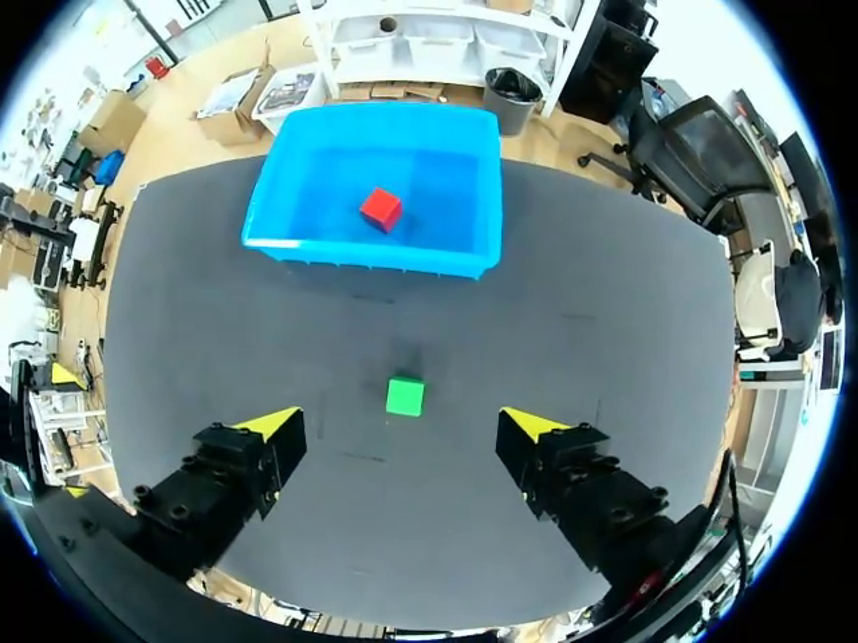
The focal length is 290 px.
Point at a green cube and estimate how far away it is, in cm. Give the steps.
Pixel: (405, 394)
Endpoints: (386, 393), (424, 398)
Apparent size = sqrt((424 - 386)^2 + (398 - 393)^2) = 38 px
Physical size ≈ 3.3 cm
Depth = focal length * physical size / apparent size = 290 * 3.3 / 38 = 25.2 cm
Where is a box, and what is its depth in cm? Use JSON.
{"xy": [495, 188], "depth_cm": 20.9}
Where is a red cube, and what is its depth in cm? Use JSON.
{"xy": [382, 206], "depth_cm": 25.3}
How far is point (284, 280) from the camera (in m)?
0.281
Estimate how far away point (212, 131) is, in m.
0.977
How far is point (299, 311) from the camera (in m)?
0.277
